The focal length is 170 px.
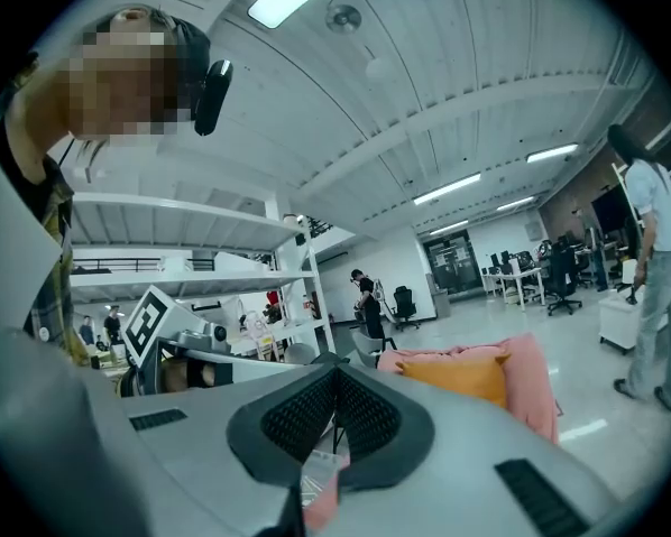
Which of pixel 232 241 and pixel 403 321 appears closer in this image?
pixel 232 241

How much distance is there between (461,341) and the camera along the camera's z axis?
7.469 ft

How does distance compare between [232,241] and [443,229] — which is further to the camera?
[443,229]

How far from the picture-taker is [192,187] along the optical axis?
209.8cm

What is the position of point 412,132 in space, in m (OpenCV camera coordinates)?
(0.840, -1.522, 1.520)

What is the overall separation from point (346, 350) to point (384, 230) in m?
3.459

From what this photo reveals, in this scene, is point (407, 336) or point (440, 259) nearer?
point (407, 336)

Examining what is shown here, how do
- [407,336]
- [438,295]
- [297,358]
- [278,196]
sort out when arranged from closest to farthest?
[297,358] < [278,196] < [407,336] < [438,295]

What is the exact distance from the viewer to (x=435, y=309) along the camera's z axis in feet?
13.683

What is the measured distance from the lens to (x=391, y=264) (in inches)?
184.70

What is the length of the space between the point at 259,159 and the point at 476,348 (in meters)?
2.503

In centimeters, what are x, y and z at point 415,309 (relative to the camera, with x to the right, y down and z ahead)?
(210.2, 107.3, 410.0)

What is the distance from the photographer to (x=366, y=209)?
358.0cm

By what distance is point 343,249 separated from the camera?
5.325 metres

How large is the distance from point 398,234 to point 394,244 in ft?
1.054

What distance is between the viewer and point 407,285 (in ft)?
14.549

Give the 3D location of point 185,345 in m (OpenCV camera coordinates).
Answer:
(-0.132, 0.066, 0.112)

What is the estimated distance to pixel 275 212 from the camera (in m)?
1.960

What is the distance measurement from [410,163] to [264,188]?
7.135ft

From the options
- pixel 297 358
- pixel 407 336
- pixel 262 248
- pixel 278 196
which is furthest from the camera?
pixel 407 336

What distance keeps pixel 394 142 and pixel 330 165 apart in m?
0.870

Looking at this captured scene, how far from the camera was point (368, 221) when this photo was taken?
4091 mm

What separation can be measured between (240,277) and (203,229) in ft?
1.710
